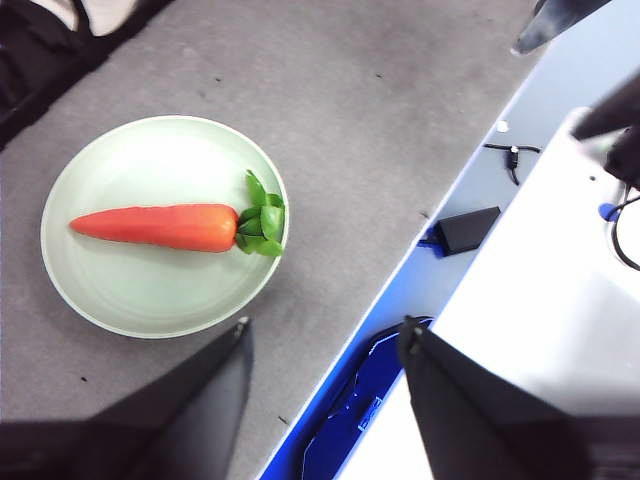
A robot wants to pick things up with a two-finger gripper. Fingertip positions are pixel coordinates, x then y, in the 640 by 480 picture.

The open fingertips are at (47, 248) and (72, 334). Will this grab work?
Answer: No

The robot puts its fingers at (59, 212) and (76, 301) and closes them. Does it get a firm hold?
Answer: No

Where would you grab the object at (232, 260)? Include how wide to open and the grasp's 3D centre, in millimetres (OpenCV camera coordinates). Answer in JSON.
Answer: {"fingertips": [[162, 262], [188, 198]], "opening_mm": 63, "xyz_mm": [-133, -10, 398]}

